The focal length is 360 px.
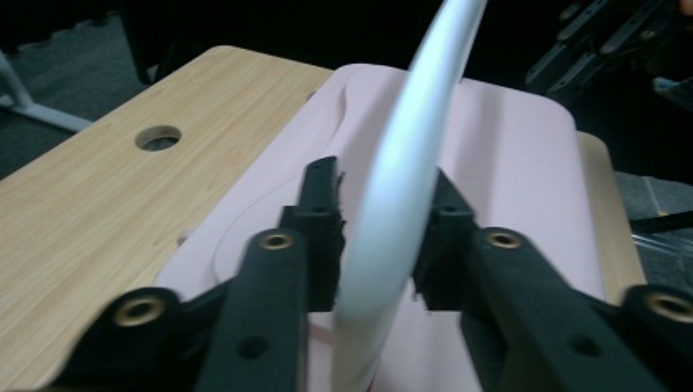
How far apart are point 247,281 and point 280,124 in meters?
0.396

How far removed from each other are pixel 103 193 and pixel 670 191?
1717 mm

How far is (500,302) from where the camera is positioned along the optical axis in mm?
63

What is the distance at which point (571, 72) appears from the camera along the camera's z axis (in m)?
0.268

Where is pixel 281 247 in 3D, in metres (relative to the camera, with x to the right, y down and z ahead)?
(-0.014, 0.011, 0.076)

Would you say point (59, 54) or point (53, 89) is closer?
point (53, 89)

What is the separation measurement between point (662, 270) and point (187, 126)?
1.336 m

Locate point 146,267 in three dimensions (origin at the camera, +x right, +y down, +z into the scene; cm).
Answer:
(-16.4, 5.8, 28.9)

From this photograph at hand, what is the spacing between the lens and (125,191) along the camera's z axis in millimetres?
344

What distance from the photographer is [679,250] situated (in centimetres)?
106.1

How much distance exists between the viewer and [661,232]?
1033 millimetres

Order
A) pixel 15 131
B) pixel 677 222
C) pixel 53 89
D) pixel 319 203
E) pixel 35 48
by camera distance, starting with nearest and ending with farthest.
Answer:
pixel 319 203
pixel 677 222
pixel 15 131
pixel 53 89
pixel 35 48

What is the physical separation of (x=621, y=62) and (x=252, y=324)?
0.319 metres

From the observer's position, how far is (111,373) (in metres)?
0.051

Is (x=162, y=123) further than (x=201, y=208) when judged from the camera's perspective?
Yes

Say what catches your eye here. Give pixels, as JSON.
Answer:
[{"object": "handle", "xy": [409, 154]}]

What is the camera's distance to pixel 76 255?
0.954 feet

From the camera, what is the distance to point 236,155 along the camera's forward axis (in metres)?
0.395
